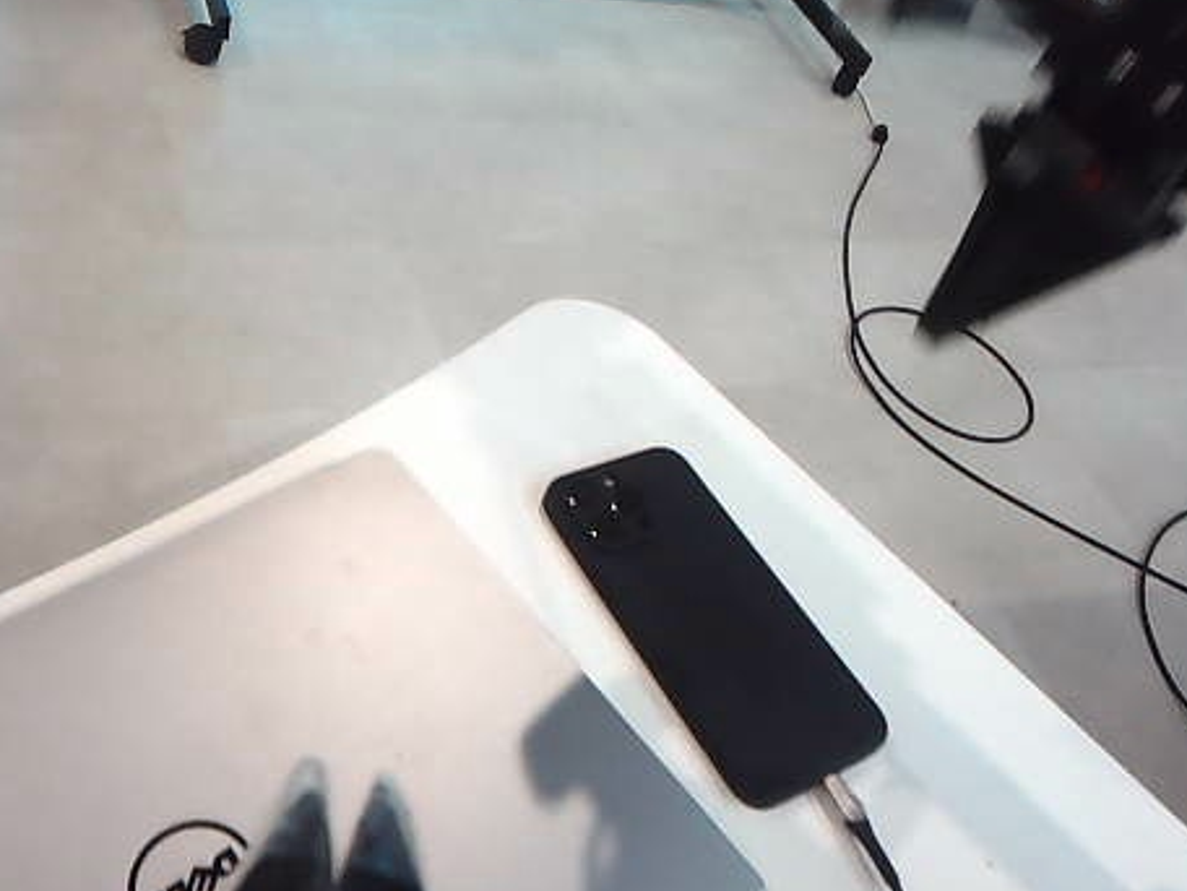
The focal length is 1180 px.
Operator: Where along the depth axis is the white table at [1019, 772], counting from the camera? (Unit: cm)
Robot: 49.8 centimeters
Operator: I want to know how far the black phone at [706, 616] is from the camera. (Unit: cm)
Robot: 49.4 centimeters
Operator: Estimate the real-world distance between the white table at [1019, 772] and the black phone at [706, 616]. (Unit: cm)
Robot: 14.7 centimeters
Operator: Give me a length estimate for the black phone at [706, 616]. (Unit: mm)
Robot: 163 millimeters
